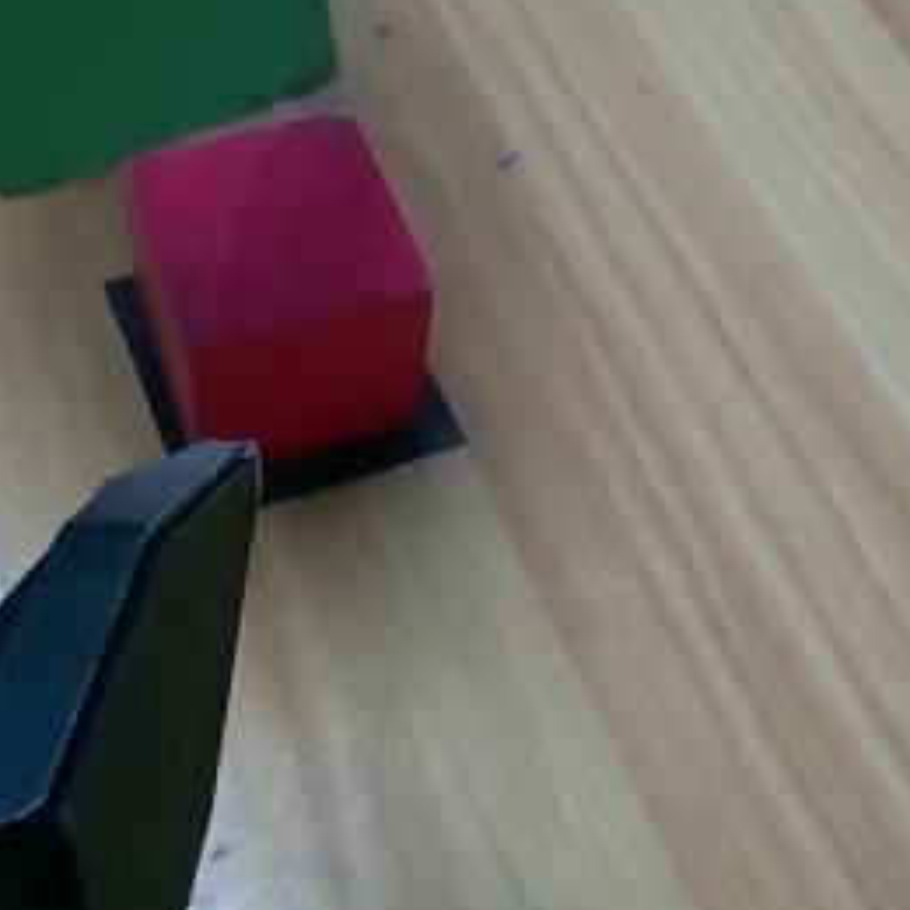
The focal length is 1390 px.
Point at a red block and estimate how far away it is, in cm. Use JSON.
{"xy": [278, 257], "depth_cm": 21.4}
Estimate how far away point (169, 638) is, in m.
0.098
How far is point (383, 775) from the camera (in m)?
0.212
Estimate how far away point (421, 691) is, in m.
0.221
